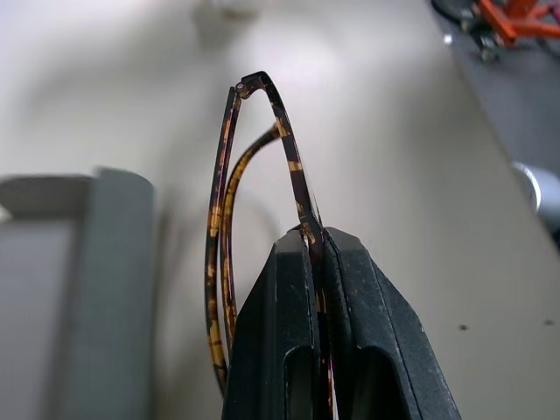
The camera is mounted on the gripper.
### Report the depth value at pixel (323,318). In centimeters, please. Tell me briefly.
7.2 cm, roughly.

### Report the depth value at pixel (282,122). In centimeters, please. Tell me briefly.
11.4 cm, roughly.

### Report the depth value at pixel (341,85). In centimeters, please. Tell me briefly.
20.7 cm, roughly.

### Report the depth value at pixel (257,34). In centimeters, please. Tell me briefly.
22.8 cm, roughly.

